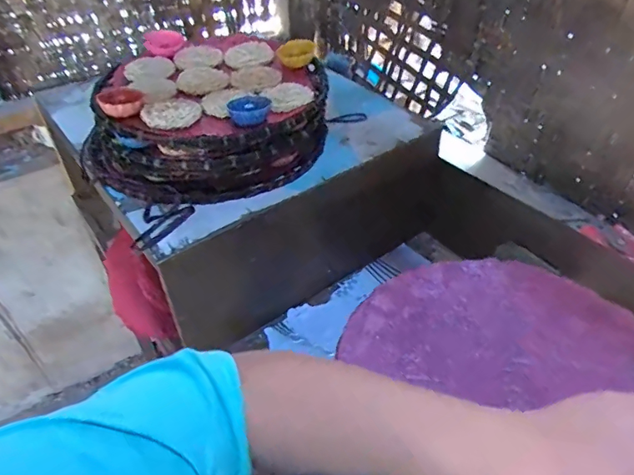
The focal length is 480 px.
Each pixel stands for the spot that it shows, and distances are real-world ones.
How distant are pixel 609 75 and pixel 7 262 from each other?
1331mm

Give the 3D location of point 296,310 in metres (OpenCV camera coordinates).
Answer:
(-0.035, 0.125, 0.827)

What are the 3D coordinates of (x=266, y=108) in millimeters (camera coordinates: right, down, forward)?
(-69, -176, 651)

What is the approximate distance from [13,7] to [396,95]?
35.19 inches

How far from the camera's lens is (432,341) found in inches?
21.47

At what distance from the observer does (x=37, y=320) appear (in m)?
1.30

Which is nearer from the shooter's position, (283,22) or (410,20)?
(410,20)

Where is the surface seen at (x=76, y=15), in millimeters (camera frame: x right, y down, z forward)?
(-580, -535, 1151)

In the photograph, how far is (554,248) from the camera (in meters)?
0.81

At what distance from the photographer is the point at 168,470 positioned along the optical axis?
0.919 ft

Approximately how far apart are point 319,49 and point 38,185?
82.0cm

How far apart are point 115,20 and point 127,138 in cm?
73.7

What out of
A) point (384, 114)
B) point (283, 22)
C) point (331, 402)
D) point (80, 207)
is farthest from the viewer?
point (283, 22)

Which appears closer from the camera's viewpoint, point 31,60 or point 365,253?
point 365,253

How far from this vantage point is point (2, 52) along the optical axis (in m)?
1.12

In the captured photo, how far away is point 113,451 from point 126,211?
1.558 feet

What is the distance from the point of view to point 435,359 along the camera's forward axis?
53.2cm

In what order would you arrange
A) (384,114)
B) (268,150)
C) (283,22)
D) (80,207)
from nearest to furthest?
(268,150) → (384,114) → (80,207) → (283,22)

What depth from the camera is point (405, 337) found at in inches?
21.59

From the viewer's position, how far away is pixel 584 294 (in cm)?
57.6

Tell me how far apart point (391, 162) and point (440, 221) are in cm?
21.6

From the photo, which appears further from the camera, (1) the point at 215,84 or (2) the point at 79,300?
(2) the point at 79,300

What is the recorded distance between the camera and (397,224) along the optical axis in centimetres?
93.3
